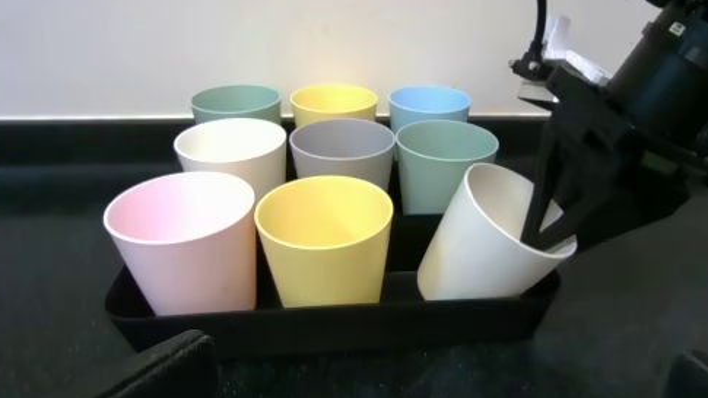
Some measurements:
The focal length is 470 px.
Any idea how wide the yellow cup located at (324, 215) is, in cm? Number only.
6.3
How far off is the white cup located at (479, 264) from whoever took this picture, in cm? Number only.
25.8
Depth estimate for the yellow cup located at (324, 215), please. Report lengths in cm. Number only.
29.3
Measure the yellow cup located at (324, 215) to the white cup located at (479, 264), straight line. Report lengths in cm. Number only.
10.1
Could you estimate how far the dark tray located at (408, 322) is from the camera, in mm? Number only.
271
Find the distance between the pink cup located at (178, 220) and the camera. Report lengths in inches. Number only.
11.0
